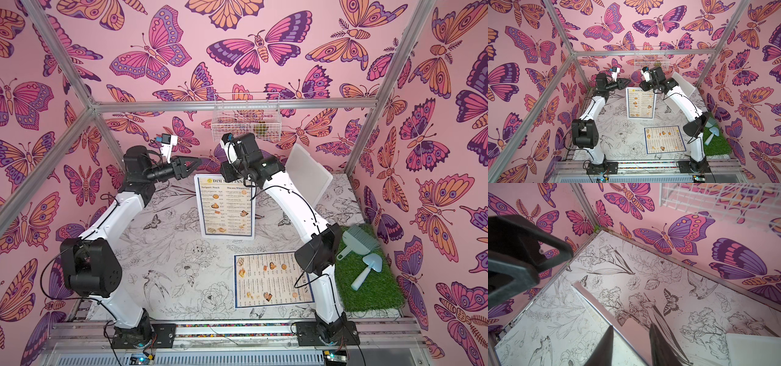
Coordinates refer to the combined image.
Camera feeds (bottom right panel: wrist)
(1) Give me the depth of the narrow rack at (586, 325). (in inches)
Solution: 16.2
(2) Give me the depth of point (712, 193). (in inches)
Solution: 9.6
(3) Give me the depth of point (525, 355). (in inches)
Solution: 15.8
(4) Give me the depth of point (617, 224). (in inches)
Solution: 22.3
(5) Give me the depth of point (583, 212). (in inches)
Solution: 23.6
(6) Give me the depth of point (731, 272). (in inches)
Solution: 14.5
